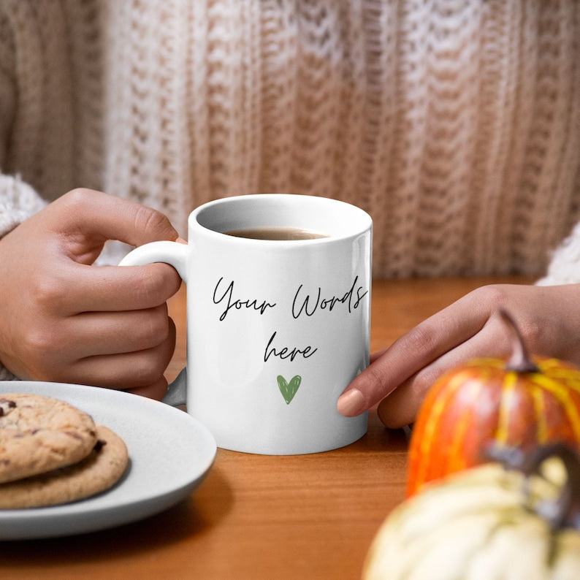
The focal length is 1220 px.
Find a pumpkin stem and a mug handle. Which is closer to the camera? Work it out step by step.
Pumpkin stem: pixel (517, 348), depth ≈ 39.9 cm
Mug handle: pixel (180, 265), depth ≈ 54.7 cm
Comparison: 39.9 < 54.7
Closer: pumpkin stem
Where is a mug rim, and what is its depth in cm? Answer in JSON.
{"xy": [280, 207], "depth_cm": 56.7}
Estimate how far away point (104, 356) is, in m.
0.573
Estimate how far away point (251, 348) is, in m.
0.511
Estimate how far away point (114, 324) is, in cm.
56.5
